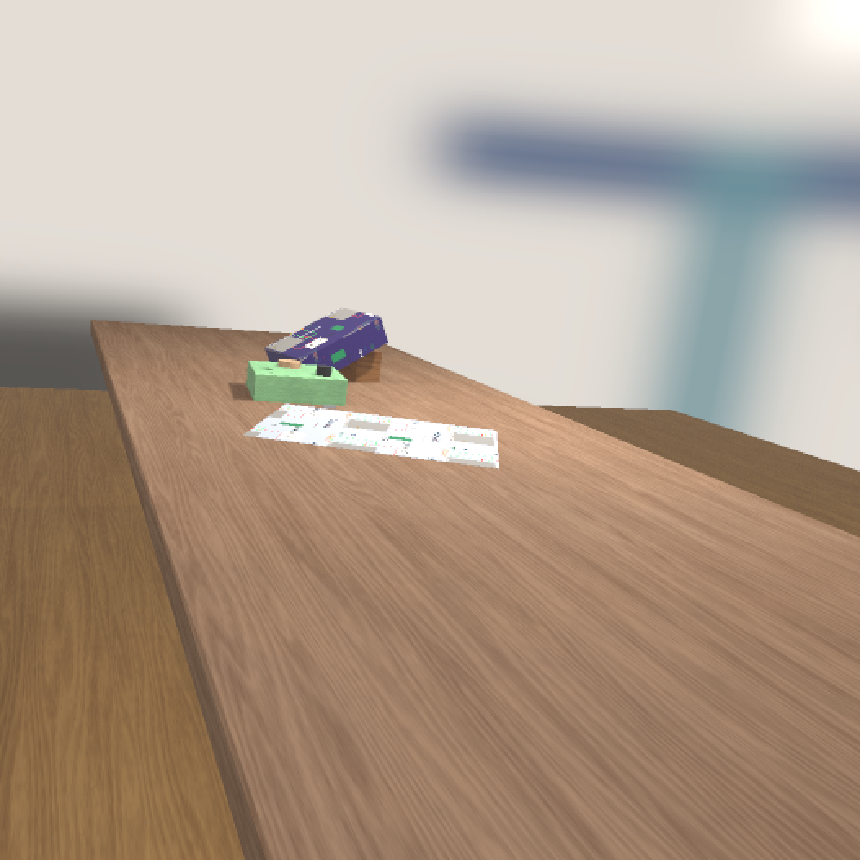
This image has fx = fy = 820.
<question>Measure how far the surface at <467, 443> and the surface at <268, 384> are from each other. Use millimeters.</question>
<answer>302</answer>
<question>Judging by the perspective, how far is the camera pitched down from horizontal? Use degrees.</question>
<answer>12</answer>
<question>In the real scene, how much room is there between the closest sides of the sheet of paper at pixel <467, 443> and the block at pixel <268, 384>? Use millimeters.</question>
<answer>8</answer>
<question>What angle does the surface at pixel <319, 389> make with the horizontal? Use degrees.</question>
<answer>90</answer>
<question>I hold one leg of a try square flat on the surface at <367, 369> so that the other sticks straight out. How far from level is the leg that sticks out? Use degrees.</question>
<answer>0</answer>
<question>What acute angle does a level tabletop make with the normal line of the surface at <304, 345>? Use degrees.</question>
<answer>64</answer>
